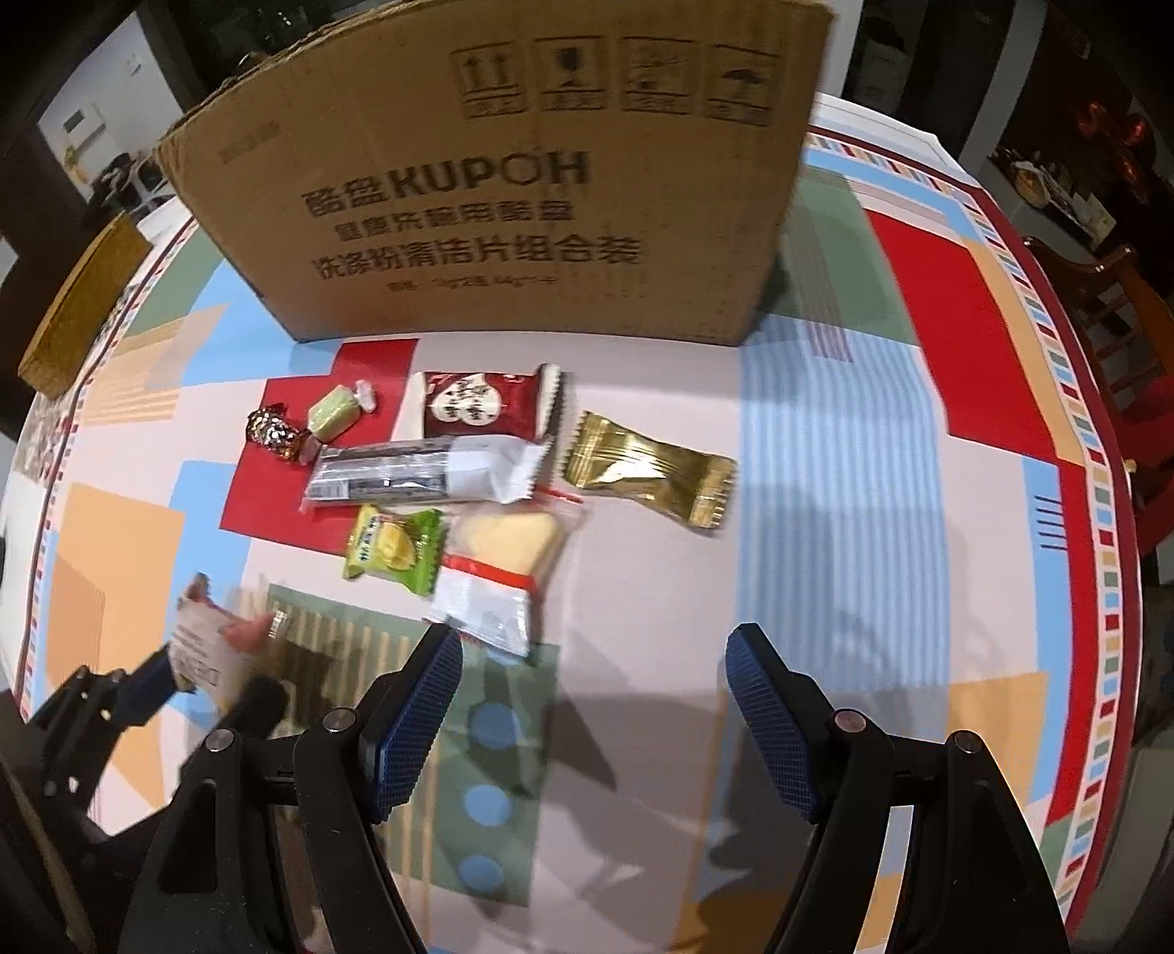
Does the gold packet stretch wider than 4.1 cm?
Options: No | Yes
No
Whats the length of the gold packet
Options: 6 cm | 9 cm | 4 cm
6 cm
Who's farther from the camera here, the gold packet or the box at pixel column 434, row 164?
Options: the box | the gold packet
the gold packet
